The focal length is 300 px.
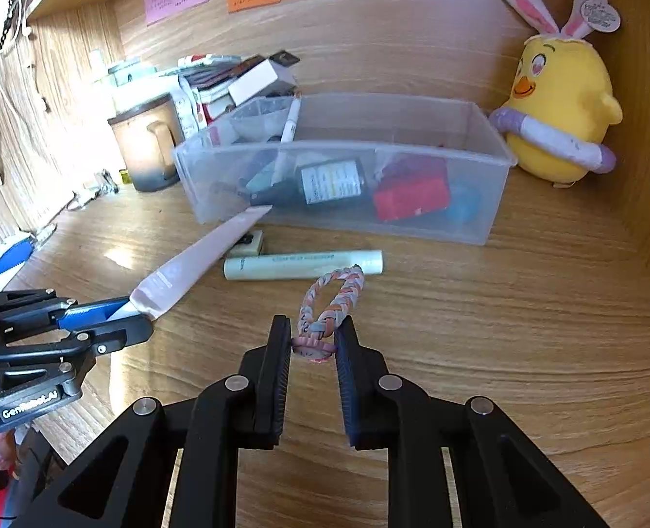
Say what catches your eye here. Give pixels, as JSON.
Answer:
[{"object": "yellow chick plush", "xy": [557, 123]}]

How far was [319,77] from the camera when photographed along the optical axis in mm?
379

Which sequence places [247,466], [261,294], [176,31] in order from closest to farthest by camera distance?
[247,466] < [261,294] < [176,31]

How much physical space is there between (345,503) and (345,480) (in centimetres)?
1.1

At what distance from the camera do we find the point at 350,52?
0.342 metres

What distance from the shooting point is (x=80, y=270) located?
0.765ft

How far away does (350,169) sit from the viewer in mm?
192

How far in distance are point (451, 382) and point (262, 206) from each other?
0.187m

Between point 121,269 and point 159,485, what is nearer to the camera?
point 159,485

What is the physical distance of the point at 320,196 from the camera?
0.709 feet

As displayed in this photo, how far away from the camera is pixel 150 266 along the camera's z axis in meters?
0.226

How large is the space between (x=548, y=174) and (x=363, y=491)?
32.5 cm

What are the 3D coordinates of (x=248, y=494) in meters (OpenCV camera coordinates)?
(-0.033, 0.105, 0.103)

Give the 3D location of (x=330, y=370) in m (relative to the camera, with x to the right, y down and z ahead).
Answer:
(0.003, 0.056, 0.151)

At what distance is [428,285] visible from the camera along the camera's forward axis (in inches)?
7.33

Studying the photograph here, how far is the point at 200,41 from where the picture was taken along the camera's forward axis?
363mm

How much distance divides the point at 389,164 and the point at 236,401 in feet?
0.533
